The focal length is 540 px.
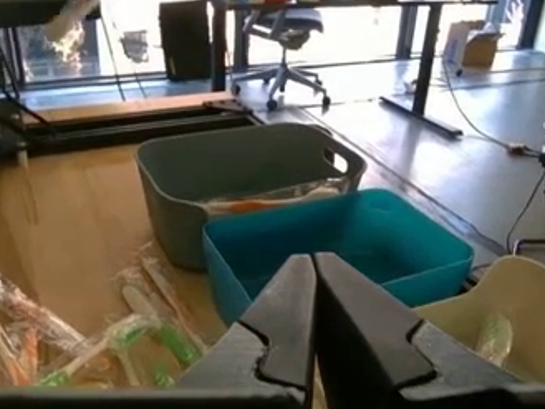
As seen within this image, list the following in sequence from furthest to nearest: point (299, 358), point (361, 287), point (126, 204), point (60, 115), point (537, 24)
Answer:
point (537, 24) > point (60, 115) > point (126, 204) > point (361, 287) > point (299, 358)

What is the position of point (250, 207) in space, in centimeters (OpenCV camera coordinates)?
(-2.0, 0.3, 50.2)

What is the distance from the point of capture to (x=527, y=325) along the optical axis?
0.378 m

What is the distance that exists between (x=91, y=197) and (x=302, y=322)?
1.816ft

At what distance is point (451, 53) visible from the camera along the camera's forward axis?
435.8 cm

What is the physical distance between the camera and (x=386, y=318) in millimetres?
76

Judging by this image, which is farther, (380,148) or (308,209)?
(380,148)

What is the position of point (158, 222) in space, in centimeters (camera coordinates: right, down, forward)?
(-10.3, 1.6, 48.7)

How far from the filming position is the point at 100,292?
0.449m

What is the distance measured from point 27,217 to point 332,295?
20.85 inches

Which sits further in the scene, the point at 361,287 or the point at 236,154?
the point at 236,154

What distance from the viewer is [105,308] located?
43.1 cm

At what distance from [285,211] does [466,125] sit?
10.119ft

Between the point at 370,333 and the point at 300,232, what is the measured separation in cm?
40.5

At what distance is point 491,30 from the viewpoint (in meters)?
4.325

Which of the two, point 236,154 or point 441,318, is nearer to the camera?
point 441,318

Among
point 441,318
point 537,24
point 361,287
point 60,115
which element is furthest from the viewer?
point 537,24

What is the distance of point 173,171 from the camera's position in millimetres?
558

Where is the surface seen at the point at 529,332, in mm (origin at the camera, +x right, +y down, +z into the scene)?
(179, 89, 377)

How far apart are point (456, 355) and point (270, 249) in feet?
1.321

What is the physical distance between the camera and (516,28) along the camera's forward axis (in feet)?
15.713

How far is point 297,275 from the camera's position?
0.093 meters

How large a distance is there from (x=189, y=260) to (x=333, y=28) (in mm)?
3781
